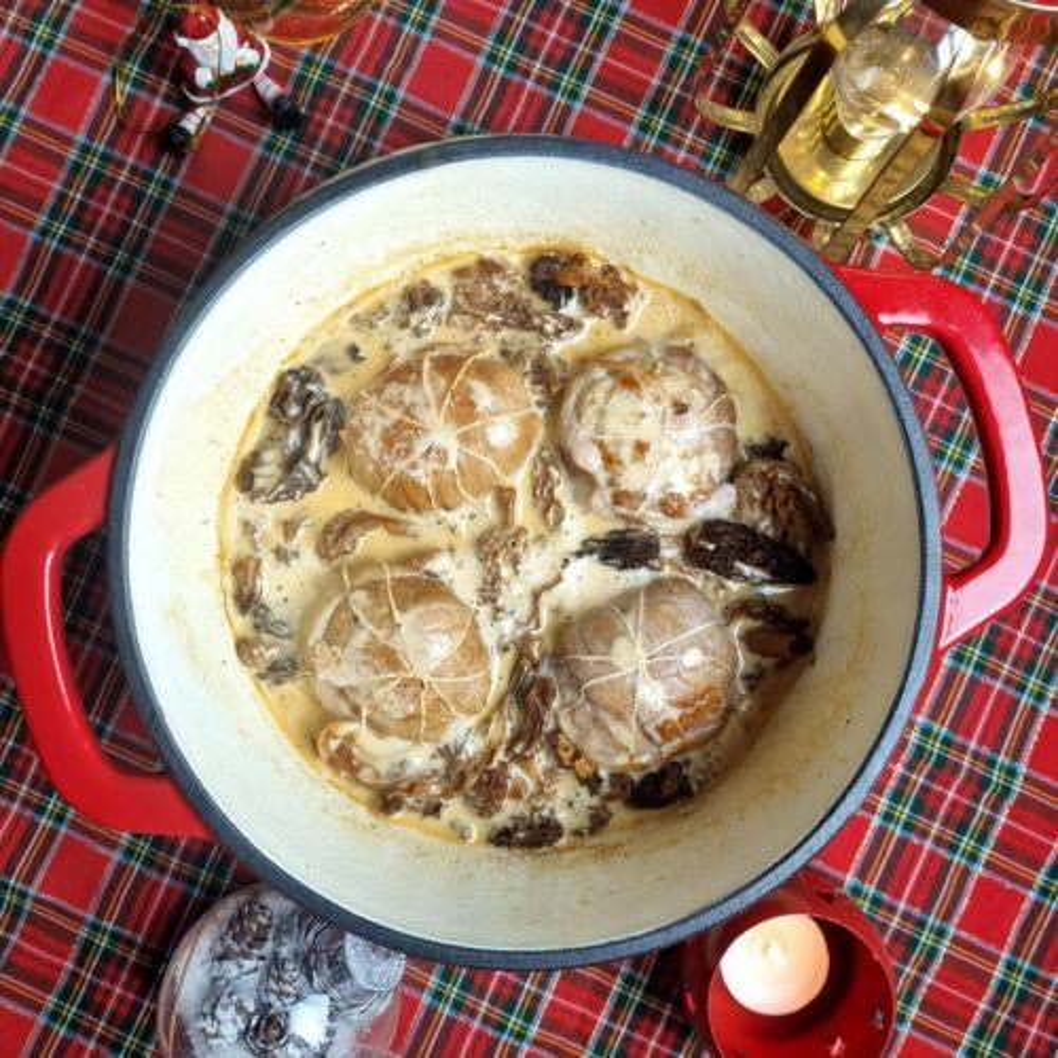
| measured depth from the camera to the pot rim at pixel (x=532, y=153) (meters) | 0.625 |
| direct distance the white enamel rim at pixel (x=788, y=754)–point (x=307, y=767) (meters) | 0.167 |
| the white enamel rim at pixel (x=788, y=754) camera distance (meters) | 0.699 |
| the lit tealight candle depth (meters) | 0.702 |
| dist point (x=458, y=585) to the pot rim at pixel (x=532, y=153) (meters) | 0.158 |
